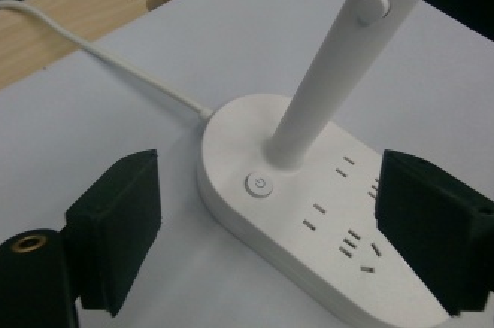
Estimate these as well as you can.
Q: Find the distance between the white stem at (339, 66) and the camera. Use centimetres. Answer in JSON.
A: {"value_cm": 12.9}
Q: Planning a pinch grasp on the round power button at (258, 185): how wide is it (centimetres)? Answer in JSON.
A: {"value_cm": 1.6}
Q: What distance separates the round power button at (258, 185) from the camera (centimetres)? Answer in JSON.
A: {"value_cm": 18.5}
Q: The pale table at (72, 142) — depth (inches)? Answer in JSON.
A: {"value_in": 8.3}
